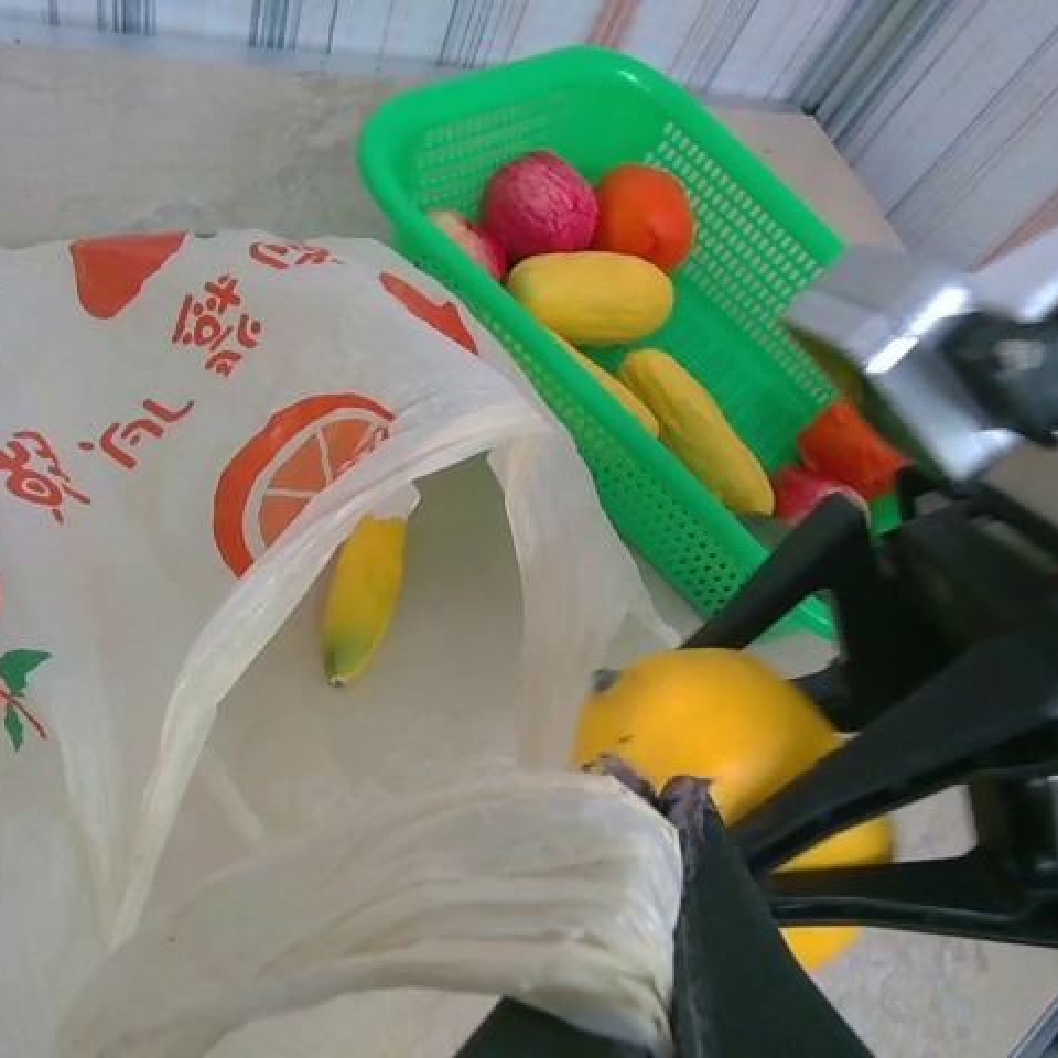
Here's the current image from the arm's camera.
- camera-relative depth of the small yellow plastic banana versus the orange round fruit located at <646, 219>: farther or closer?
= closer
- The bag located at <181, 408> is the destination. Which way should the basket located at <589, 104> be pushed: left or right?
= left
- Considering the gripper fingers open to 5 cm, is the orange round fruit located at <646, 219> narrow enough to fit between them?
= no
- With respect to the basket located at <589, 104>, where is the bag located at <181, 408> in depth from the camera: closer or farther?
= closer
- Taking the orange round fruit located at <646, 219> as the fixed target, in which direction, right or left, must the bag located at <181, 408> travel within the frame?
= right
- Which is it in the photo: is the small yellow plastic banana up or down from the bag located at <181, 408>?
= down
